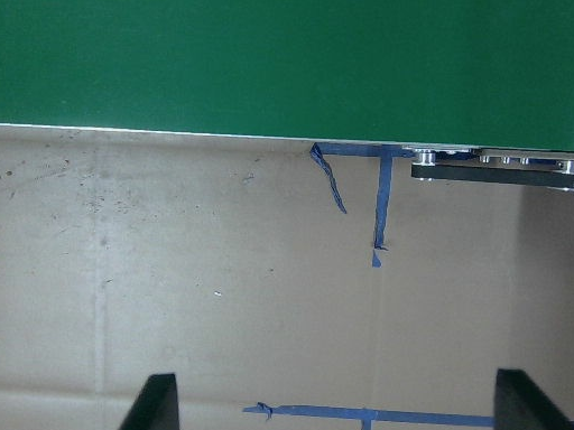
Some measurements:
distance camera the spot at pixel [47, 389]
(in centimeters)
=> It's 49.3 cm away.
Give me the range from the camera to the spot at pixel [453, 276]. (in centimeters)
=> Depth: 45.8 cm.
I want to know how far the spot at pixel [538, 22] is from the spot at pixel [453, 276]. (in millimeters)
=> roughly 215 mm
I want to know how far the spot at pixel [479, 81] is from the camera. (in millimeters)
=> I'd say 364 mm.
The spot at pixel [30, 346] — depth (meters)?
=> 0.487 m, roughly.
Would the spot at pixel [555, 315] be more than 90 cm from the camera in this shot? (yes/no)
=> no
